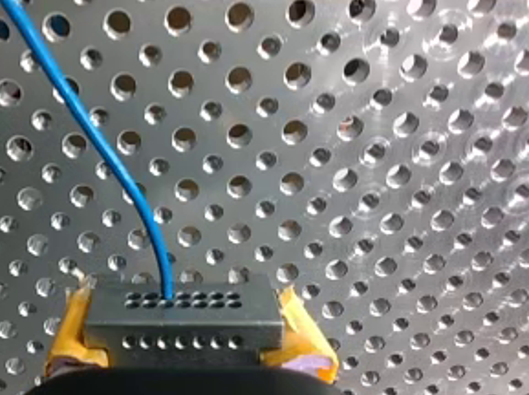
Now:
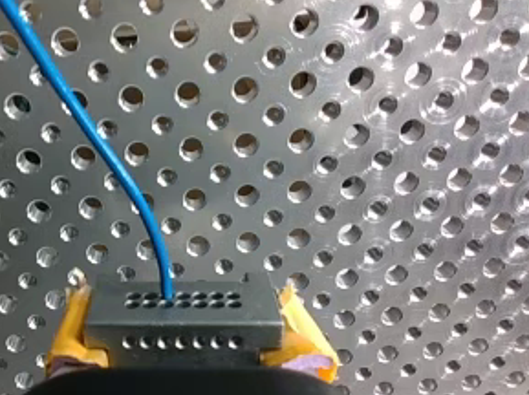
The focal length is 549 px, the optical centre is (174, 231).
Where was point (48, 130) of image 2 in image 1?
[39, 118]
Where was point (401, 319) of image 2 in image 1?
[389, 310]
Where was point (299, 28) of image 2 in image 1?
[295, 17]
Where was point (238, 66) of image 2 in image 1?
[233, 56]
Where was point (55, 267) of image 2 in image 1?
[46, 255]
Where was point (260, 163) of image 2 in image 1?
[253, 154]
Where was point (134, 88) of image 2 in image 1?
[127, 76]
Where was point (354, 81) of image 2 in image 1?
[349, 72]
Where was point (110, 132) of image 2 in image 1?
[103, 120]
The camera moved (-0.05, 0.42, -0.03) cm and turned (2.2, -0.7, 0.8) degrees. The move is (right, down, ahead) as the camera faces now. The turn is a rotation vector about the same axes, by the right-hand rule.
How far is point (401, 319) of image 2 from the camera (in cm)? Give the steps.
Same point in image 1: (389, 310)
Lens distortion: small
Corrected for the turn = (389, 310) rotated by (-2.2, 0.7, -0.8) degrees = (399, 329)
Shift in y = 329 - 319 = 10 px
Pixels from centre = 329 - 231 = 98 px
Depth = (focal length * move down - pixels from centre * move ahead) / shift = (549 * 0.42 - 98 * (-0.03)) / 10 = (230.58 - (-2.94)) / 10 = 233.52 / 10 = 23.4 cm
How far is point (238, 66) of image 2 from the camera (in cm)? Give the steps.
Same point in image 1: (233, 56)
Lens distortion: small
Corrected for the turn = (233, 56) rotated by (-2.2, 0.7, -0.8) degrees = (237, 78)
Shift in y = 78 - 66 = 12 px
Pixels from centre = 78 - 231 = -153 px
Depth = (focal length * move down - pixels from centre * move ahead) / shift = (549 * 0.42 - (-153) * (-0.03)) / 12 = (230.58 - 4.59) / 12 = 225.99 / 12 = 18.8 cm
